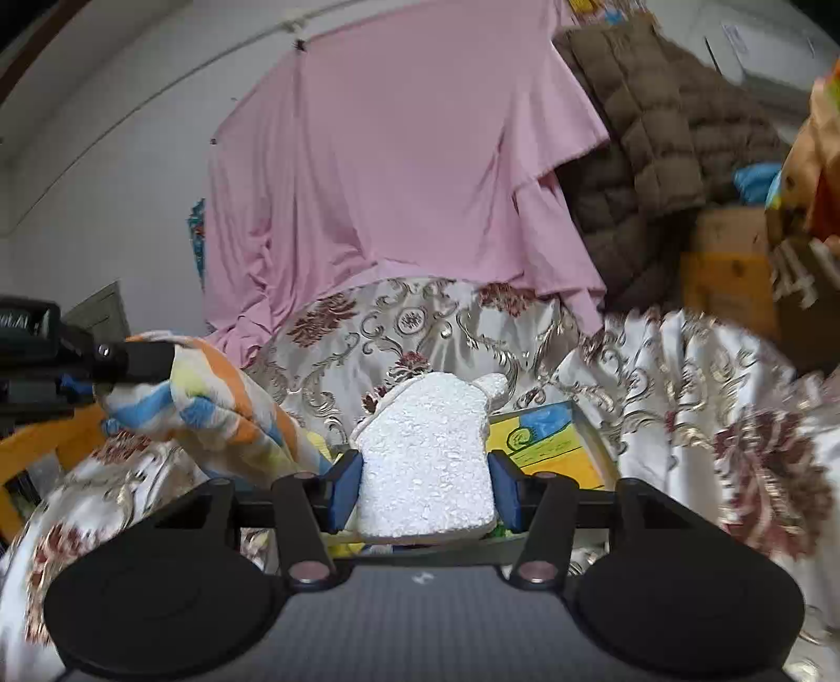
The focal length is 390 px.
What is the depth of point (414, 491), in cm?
13.1
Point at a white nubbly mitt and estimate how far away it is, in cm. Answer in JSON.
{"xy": [424, 491], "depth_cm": 13.1}
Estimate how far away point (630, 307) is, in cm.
64.8
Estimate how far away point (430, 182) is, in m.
0.981
